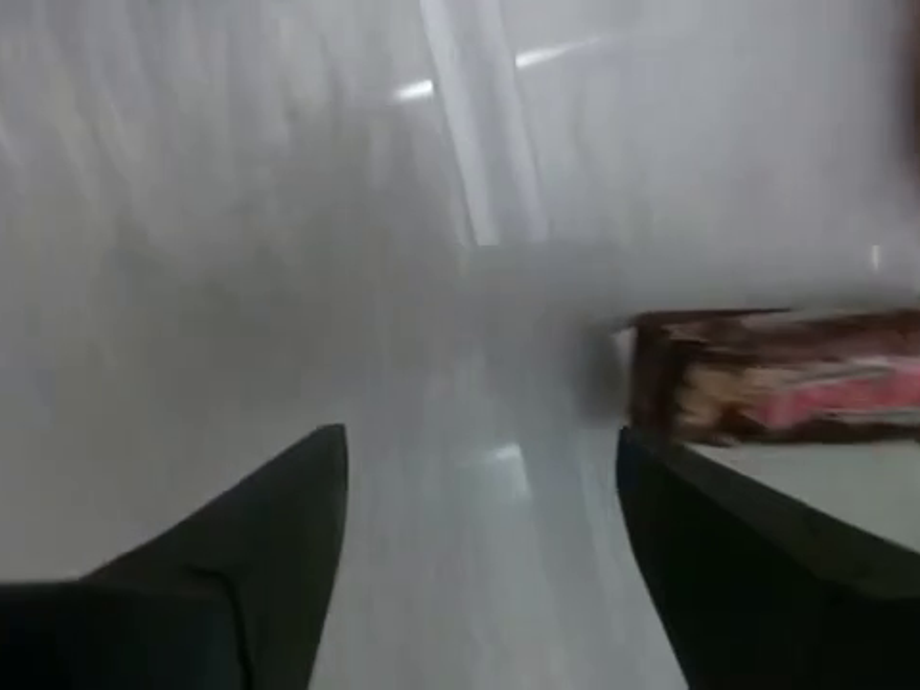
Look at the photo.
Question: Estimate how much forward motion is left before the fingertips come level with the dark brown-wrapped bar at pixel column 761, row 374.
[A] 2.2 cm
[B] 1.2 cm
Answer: A

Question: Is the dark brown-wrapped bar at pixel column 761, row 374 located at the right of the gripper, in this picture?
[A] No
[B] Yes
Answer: B

